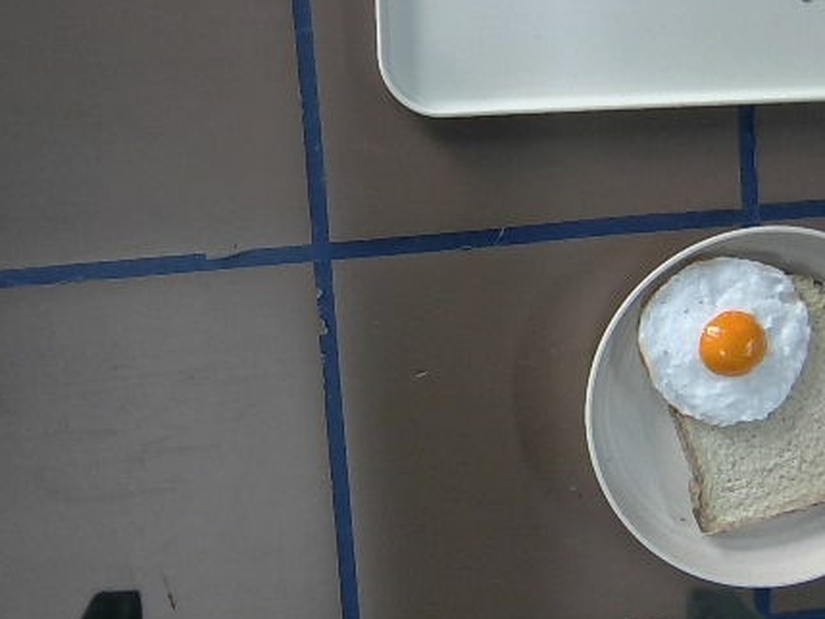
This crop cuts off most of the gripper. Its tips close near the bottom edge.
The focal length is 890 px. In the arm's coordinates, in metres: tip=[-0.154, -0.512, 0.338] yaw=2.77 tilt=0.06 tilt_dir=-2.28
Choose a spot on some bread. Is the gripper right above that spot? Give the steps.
Bread: at (818, 452)
Spot straight below the gripper: (353, 363)
Error right in the image ≈ 0.254 m
Error up in the image ≈ -0.054 m
Image right, in the arm's axes = (cos(yaw), sin(yaw)) = (cos(2.77), sin(2.77)) = (-0.932, 0.363)
Image up, in the arm's axes = (-sin(yaw), cos(yaw)) = (-0.363, -0.932)
Move = error right · image right + error up · image up = 0.254 · (-0.932, 0.363) + (-0.054) · (-0.363, -0.932) = (-0.217, 0.143) m
Goal = tip + move = (-0.154, -0.512) + (-0.217, 0.143) = (-0.371, -0.369) m
Length of the move = √((-0.217)² + 0.143²) = 0.260 m
Lined up (within 0.02 m)? 0.260 ≥ 0.02, so no
